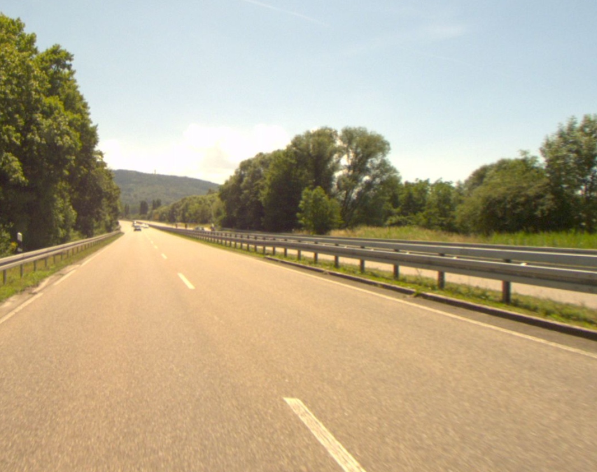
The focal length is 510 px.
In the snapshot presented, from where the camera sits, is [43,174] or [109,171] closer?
[43,174]

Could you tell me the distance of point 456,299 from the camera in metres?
12.1

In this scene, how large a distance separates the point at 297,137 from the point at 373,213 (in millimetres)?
16503

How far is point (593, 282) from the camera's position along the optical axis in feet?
31.9

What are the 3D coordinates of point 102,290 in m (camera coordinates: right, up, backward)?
(-5.12, -1.42, -12.46)

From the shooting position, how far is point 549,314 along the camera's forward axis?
10.6 metres

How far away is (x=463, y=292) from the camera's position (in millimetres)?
13209

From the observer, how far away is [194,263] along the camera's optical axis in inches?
833

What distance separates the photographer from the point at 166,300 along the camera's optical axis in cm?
1098

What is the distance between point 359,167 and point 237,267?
68.4 meters

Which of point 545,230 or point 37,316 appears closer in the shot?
point 37,316

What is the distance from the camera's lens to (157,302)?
35.1 ft

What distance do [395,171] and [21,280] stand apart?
7710cm

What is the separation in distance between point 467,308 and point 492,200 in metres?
32.0

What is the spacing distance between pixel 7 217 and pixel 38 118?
5.58 meters

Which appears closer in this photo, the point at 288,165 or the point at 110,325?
the point at 110,325

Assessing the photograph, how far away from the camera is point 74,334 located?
24.1 ft

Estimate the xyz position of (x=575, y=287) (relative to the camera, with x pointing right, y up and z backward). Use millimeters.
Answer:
(3634, -740, -8970)

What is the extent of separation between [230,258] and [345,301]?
45.0 ft

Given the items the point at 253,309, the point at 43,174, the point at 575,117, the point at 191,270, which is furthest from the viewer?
the point at 575,117

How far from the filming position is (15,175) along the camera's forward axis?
22498 mm

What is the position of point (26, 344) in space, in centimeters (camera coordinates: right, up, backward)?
(-384, -157, -648)

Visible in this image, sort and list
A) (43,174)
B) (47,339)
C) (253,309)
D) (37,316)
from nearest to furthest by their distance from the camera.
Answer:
(47,339) < (37,316) < (253,309) < (43,174)
